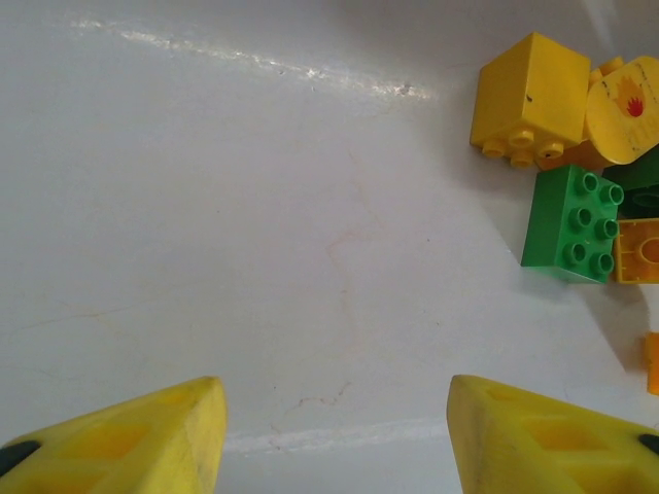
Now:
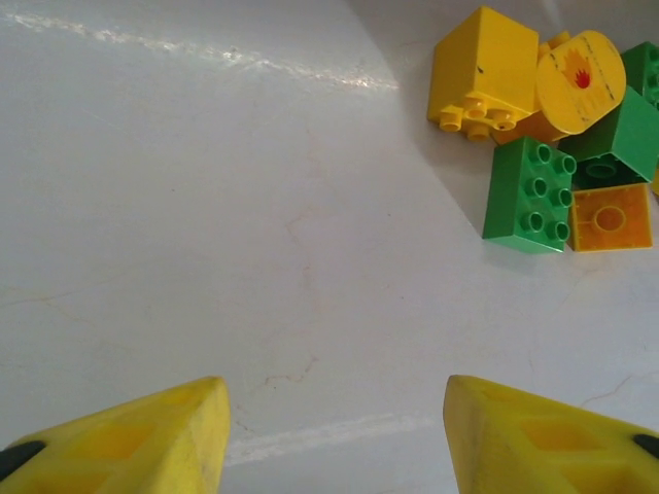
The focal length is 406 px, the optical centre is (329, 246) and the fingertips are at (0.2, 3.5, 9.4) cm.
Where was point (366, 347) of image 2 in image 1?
[399, 372]
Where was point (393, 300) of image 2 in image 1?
[429, 326]
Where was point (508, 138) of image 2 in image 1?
[552, 165]
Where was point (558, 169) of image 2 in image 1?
[604, 198]
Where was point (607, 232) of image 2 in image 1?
[653, 264]
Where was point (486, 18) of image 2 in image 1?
[537, 44]
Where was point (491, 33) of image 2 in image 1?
[542, 60]
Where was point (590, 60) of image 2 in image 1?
[644, 87]
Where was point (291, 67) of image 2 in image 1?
[337, 90]
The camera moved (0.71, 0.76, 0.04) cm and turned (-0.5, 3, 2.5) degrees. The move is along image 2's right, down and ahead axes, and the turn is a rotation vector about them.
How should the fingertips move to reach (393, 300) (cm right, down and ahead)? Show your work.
Match in image 1: (429, 326)
Lens distortion: small
Without the rotation = (429, 326) rotated by (0.5, -3, -2.5) degrees = (410, 318)
Shift in y = 318 - 300 = 18 px
Pixels from centre = 318 - 246 = 72 px
Depth = (focal length * move down - pixels from centre * move ahead) / shift = (406 * 0.76 - 72 * 0.04) / 18 = (308.56 - 2.88) / 18 = 305.68 / 18 = 17.0 cm
Right of the camera = (x - centre x) * depth / focal length = (393 - 329) * 17.0 / 406 = 2.7 cm
Down from the camera = (y - centre y) * depth / focal length = (300 - 246) * 17.0 / 406 = 2.3 cm
From the fingertips = (right, down, depth) - fingertips = (2.7, 2.3, 17.0) - (0.2, 3.5, 9.4) = (2.5, -1.2, 7.6) cm
Between the fingers? no
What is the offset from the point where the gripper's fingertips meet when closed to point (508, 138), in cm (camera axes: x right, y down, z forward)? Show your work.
Match in image 1: (552, 165)
Lens distortion: small
Without the rotation = (552, 165) rotated by (0.5, -3, -2.5) degrees = (522, 155)
Shift in y = 155 - 138 = 17 px
Pixels from centre = 155 - 246 = -91 px
Depth = (focal length * move down - pixels from centre * move ahead) / shift = (406 * 0.76 - (-91) * 0.04) / 17 = (308.56 - (-3.64)) / 17 = 312.2 / 17 = 18.4 cm
Right of the camera = (x - centre x) * depth / focal length = (508 - 329) * 18.4 / 406 = 8.1 cm
Down from the camera = (y - centre y) * depth / focal length = (138 - 246) * 18.4 / 406 = -4.9 cm
From the fingertips = (right, down, depth) - fingertips = (8.1, -4.9, 18.4) - (0.2, 3.5, 9.4) = (7.9, -8.4, 9.0) cm
Between the fingers? no
